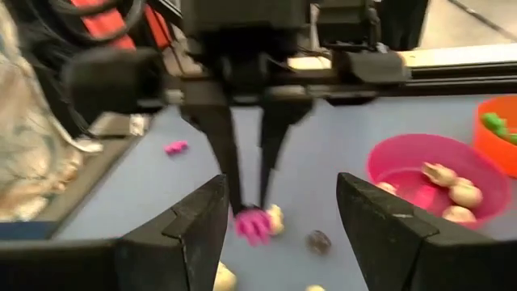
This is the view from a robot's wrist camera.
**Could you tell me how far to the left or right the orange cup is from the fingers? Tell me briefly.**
Close to 9.7 in to the right.

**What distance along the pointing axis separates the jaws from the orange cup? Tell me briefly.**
Something like 6.4 in.

